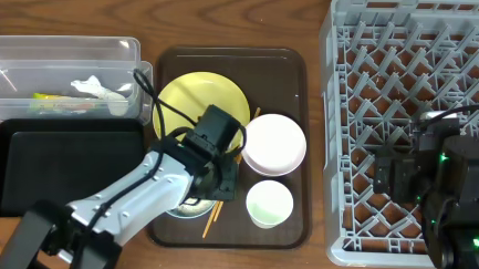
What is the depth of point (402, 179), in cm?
69.9
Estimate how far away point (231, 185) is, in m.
0.799
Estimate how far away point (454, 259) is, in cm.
54.5
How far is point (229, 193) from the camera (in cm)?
79.8
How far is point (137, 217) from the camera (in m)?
0.527
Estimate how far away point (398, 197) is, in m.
0.713
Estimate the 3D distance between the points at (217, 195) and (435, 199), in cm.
32.2
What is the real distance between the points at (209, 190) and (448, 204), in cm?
33.5
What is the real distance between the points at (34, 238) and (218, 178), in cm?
36.2
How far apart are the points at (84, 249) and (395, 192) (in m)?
0.455
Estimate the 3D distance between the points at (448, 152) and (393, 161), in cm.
12.8
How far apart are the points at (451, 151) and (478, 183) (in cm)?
4.4
